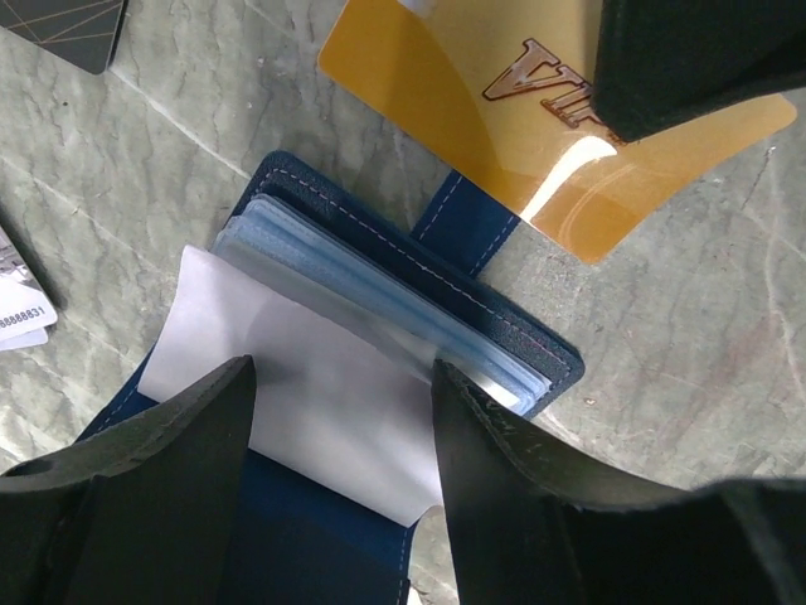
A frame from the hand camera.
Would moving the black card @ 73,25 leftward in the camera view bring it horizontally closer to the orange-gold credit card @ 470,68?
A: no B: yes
A
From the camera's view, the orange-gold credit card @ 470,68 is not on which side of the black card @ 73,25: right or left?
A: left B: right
A
